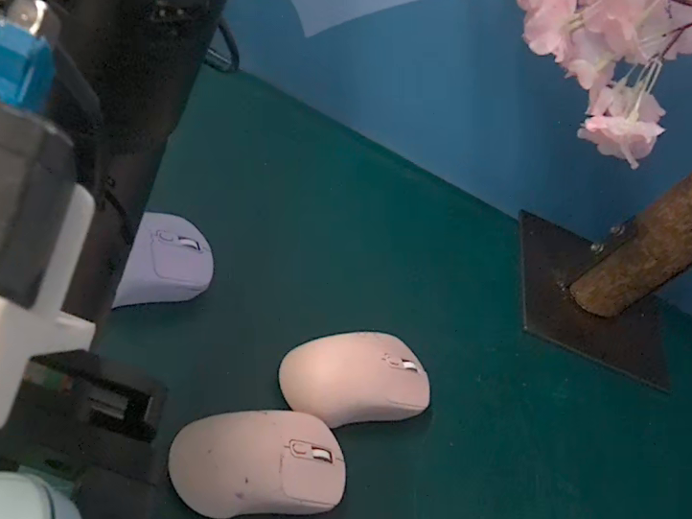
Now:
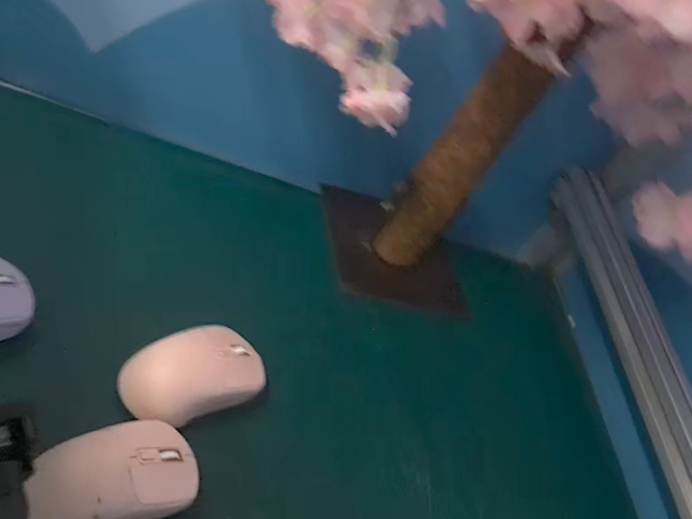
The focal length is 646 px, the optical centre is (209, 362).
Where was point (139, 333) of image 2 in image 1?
[309, 326]
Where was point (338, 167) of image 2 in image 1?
[546, 197]
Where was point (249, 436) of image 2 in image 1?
[403, 456]
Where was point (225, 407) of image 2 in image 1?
[384, 419]
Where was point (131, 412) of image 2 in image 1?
[288, 402]
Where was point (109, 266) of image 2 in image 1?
[290, 252]
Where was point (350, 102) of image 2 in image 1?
[593, 125]
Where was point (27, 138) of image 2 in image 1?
[231, 112]
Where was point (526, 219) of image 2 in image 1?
out of view
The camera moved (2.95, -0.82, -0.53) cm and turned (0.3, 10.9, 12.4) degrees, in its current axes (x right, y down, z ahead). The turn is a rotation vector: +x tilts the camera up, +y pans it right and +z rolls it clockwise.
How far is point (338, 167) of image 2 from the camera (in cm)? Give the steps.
Match in image 1: (546, 197)
Lens distortion: small, but non-square pixels can throw off triangulation
Depth ≈ 69.3 cm
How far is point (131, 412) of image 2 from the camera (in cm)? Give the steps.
Match in image 1: (288, 402)
Lens distortion: small
Corrected for the turn = (288, 402) rotated by (-0.3, -10.9, -12.4) degrees = (173, 401)
Shift in x = 173 - 131 = 42 px
Pixels from centre = 173 - 209 = -36 px
Depth = (focal length * move right - pixels from centre * move ahead) / shift = (646 * 2.95 - (-36) * (-0.53)) / 42 = (1905.7 - 19.08) / 42 = 1886.62 / 42 = 44.9 cm
